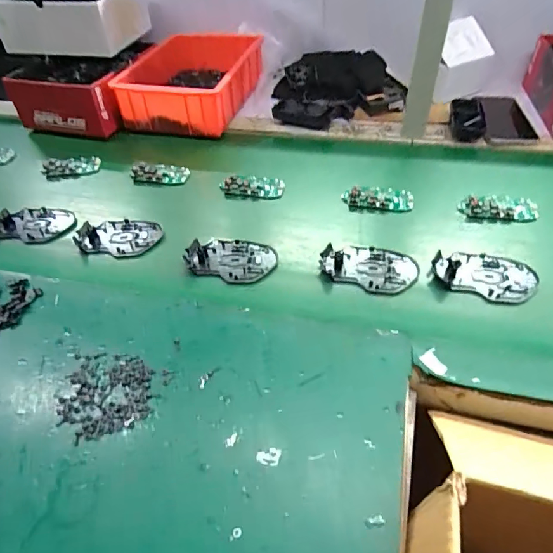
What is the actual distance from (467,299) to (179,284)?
343 mm

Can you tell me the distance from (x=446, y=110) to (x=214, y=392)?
67.5cm

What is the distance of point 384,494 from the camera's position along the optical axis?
1.157 feet

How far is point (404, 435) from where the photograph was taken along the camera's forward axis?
38.5 cm

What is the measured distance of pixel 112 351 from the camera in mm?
458

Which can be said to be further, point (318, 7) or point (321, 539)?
point (318, 7)

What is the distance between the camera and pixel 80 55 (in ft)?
2.794

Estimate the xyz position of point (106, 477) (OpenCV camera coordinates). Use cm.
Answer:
(-15.2, 18.0, 37.1)

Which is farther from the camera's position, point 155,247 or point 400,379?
point 155,247

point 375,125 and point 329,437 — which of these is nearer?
point 329,437

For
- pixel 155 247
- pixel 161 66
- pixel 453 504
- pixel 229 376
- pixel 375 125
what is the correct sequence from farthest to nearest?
pixel 161 66 > pixel 375 125 > pixel 155 247 > pixel 229 376 > pixel 453 504

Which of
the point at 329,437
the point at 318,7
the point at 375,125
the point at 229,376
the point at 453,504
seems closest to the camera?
the point at 453,504

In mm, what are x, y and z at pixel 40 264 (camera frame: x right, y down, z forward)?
(-317, -15, 566)

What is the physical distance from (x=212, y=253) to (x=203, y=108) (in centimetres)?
29.9

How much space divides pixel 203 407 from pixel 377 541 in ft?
0.623

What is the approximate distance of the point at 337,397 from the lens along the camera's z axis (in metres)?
0.417

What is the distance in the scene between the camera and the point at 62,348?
463mm

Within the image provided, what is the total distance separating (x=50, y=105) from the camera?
79.2cm

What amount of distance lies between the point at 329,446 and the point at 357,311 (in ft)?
0.530

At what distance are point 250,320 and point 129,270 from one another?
19.1cm

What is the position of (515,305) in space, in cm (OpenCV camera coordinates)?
(27.3, 3.4, 49.3)

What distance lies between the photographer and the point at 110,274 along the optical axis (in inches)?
21.90

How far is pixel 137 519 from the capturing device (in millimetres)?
343
